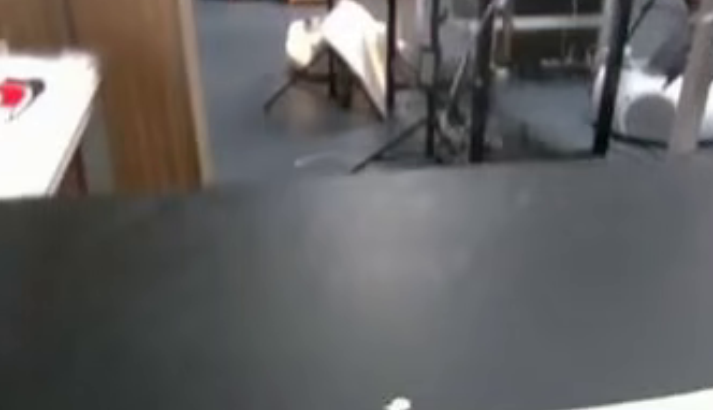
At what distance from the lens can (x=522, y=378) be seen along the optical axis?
0.36 metres

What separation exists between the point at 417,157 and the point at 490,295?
2.28 m

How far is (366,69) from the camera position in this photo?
3227 mm

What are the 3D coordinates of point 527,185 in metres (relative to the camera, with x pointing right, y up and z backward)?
(0.139, 0.015, -0.576)

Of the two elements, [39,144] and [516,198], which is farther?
[39,144]

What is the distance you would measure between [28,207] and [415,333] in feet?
1.06

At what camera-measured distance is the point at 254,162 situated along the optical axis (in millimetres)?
2796

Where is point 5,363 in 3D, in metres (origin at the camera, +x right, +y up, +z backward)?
(-0.184, -0.083, -0.365)

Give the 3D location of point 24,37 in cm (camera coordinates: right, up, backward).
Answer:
(-57.6, 28.8, -125.6)

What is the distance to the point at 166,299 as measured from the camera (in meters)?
0.42

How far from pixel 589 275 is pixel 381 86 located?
2935 mm

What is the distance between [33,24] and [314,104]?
2.27 metres

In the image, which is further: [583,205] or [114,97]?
[114,97]

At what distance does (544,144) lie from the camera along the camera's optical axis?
2.93 meters

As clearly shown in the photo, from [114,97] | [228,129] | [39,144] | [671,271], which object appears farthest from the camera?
[228,129]

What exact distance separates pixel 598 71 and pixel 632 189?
10.256 feet

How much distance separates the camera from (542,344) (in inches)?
15.12

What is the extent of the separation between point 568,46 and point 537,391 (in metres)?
3.89

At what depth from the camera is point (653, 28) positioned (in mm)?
3566

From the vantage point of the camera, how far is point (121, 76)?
3.618 feet

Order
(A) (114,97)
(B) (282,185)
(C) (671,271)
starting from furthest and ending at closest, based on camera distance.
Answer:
(A) (114,97) > (B) (282,185) > (C) (671,271)

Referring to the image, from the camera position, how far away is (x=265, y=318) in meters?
0.40

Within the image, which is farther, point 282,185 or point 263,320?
point 282,185
